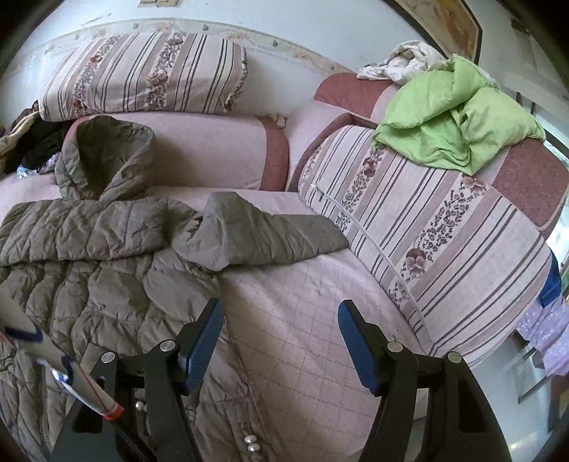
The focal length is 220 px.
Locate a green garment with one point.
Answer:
(455, 117)

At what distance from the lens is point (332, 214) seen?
24.15 inches

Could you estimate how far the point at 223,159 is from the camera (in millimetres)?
613

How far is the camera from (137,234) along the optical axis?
1.084 ft

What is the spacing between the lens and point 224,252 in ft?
1.056

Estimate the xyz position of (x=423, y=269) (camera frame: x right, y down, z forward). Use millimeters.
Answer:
(274, 48, 357)

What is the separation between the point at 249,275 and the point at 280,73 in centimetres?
84.0

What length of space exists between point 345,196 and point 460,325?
1.424 ft

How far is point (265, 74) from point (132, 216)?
759mm

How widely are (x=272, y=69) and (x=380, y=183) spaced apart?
67.4 centimetres

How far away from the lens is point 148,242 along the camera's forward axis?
12.86 inches

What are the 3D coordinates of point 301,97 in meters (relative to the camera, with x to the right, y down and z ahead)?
(0.091, -0.660, 0.811)

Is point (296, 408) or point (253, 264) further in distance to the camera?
point (253, 264)

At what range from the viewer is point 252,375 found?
238 millimetres

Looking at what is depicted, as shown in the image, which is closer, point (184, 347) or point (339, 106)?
point (184, 347)

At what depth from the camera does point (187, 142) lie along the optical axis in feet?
1.798

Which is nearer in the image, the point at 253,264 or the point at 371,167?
the point at 253,264

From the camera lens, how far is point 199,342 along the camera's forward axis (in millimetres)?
78
